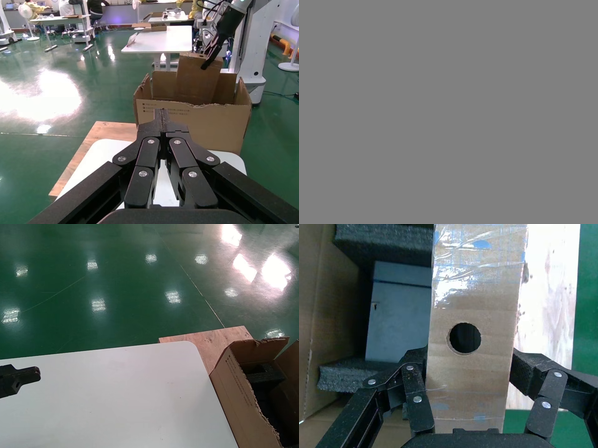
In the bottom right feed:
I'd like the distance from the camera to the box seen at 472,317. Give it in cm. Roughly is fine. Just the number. 12
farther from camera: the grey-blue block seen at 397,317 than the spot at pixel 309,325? yes
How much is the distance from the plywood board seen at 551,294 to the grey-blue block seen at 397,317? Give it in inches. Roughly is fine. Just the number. 32
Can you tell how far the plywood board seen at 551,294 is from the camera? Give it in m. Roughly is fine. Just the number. 0.97
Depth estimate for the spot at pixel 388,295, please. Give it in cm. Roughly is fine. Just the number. 47
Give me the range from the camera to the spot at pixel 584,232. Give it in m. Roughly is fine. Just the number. 1.05
